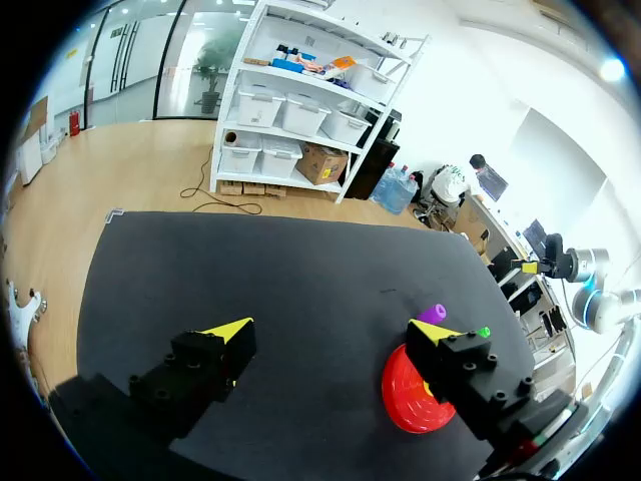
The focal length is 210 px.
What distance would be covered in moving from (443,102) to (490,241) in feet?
6.359

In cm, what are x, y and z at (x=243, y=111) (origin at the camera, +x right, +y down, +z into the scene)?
(-51.9, -80.1, 100.6)

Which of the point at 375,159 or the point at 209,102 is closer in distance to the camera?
the point at 375,159

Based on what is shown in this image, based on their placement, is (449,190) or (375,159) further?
(449,190)

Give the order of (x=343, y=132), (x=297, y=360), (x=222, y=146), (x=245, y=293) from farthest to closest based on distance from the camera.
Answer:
(x=343, y=132) → (x=222, y=146) → (x=245, y=293) → (x=297, y=360)

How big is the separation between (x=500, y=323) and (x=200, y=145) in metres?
2.636

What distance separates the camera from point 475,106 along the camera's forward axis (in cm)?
192.3

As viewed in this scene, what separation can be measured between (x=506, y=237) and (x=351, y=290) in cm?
239.1

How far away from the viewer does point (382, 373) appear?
0.888ft

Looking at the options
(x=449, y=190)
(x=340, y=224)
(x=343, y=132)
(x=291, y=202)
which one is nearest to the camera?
(x=340, y=224)

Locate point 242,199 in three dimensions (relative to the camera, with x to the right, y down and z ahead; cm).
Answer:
(-66.1, -34.2, 147.6)

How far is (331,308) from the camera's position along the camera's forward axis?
0.318 metres

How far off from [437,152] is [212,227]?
295.0 cm

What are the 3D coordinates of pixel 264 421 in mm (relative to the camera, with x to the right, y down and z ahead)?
(-75, 202, 170)

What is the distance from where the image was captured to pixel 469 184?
6.651 ft

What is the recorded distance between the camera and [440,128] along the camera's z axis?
7.016 feet

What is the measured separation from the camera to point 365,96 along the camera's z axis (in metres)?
1.228

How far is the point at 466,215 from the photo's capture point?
1.634 metres

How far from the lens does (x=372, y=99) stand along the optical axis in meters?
1.256

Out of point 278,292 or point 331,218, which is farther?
point 331,218

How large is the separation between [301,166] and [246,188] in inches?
19.65

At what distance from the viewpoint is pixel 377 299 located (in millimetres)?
370

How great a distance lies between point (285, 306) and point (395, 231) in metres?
0.380
